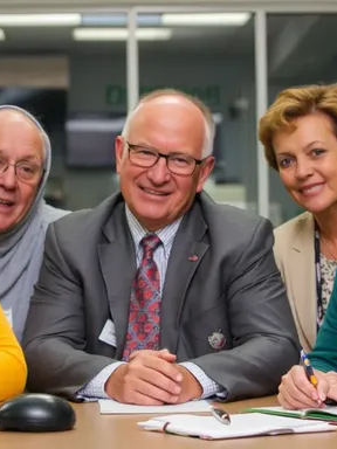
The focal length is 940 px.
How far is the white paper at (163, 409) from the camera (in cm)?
204.5
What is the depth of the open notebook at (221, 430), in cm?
167.9
